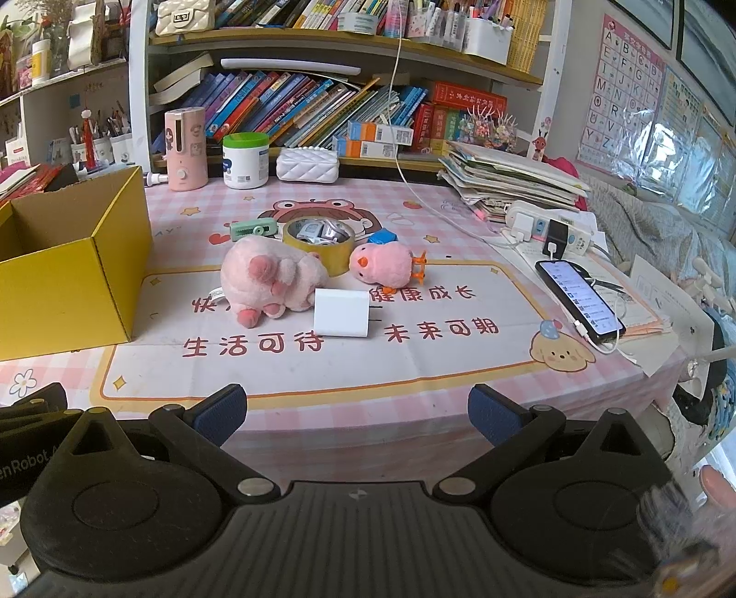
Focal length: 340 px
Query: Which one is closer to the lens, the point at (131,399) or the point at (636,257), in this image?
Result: the point at (131,399)
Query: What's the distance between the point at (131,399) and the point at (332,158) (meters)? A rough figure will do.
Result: 0.56 m
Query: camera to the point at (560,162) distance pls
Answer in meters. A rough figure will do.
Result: 0.75 m
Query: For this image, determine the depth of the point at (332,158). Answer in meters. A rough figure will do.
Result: 0.64 m
